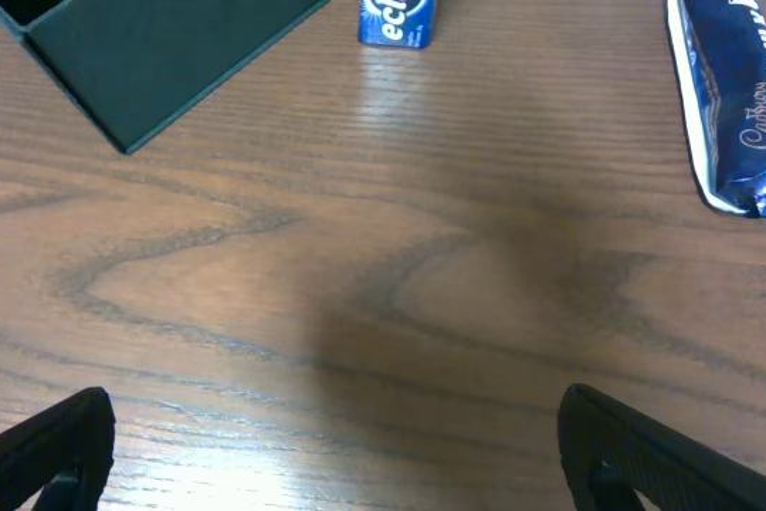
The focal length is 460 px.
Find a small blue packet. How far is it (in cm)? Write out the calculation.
Pixel: (397, 27)
Endpoints: (359, 24), (433, 24)
Apparent size = 433 − 359 = 74 px
True size ≈ 3.7 cm
Depth = focal length × true size / apparent size = 460 × 3.7 / 74 = 23.0 cm
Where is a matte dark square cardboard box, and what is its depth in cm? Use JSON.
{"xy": [136, 56], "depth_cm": 20.6}
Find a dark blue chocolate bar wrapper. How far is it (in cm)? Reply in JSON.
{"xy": [722, 44], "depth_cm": 21.4}
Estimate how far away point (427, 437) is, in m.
0.18
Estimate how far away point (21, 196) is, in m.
0.23
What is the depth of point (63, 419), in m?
0.08
